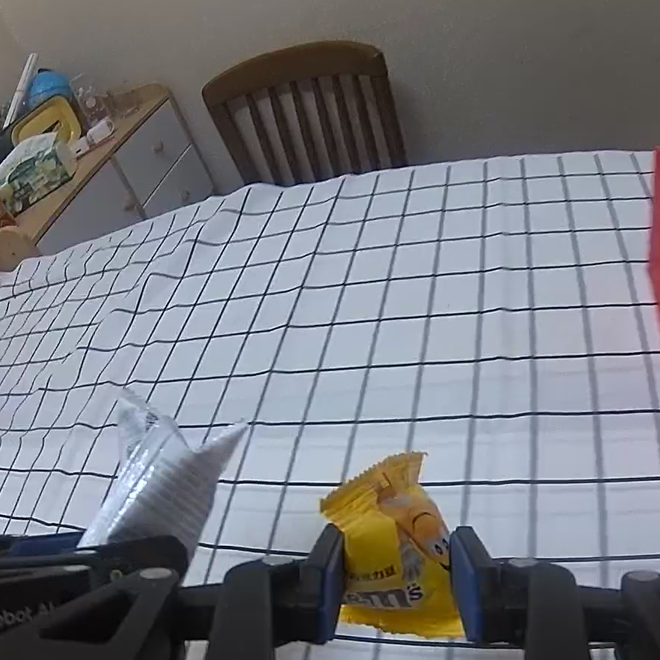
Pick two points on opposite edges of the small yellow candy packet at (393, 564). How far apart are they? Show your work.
Actual size ≈ 4.5 cm
Edge pixels: (374, 466), (406, 632)
Size in pixels = sqrt((406 - 374)^2 + (632 - 466)^2) = 169 px
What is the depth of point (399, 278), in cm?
44.1
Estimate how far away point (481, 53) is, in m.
0.982
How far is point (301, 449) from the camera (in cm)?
35.7
